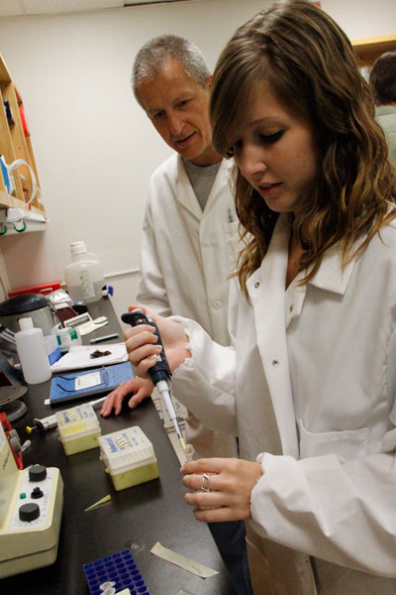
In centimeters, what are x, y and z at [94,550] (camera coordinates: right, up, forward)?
(-20, -48, 86)

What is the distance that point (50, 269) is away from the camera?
3.61 metres

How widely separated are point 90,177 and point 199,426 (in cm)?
254

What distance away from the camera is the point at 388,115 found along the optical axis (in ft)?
6.43

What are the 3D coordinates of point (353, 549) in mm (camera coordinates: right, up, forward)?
(241, -389, 694)

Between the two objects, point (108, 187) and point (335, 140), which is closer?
point (335, 140)

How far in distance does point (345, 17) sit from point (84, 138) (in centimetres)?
242

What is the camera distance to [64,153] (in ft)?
11.4

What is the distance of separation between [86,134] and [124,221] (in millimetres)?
721

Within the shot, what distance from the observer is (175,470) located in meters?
1.06

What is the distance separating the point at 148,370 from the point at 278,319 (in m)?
0.30

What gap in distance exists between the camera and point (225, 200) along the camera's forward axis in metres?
1.73

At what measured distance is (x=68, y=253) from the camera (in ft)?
11.9

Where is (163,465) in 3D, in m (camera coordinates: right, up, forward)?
(-0.08, -0.41, 1.09)

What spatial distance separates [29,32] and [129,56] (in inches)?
28.7

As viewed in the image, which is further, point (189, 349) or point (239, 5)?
point (239, 5)

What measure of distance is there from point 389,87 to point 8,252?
2844 mm

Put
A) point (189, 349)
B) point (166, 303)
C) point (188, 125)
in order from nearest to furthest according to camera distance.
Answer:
point (189, 349)
point (188, 125)
point (166, 303)

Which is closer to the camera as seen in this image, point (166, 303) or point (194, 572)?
point (194, 572)

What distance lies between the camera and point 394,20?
388cm

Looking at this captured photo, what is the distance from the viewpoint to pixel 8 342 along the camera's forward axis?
191 cm

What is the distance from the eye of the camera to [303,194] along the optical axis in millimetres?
913

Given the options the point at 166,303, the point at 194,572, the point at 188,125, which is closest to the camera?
the point at 194,572
